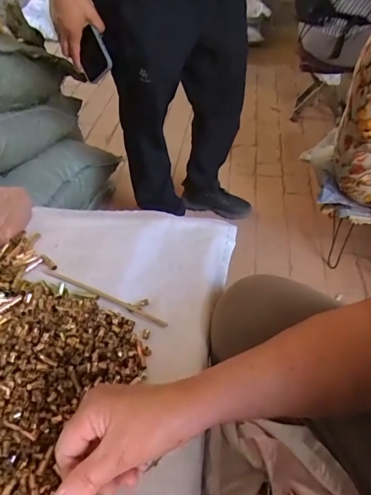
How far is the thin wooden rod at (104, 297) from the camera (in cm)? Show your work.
Edges: (46, 270), (167, 324)
True span ~ 19.1 cm
Span in the image = sqrt((167 - 46)**2 + (324 - 270)**2) = 133 px
Focal length ~ 390 px
Distance from the camera = focal length * true span / span in the image = 390 * 19.1 / 133 = 56.0 cm
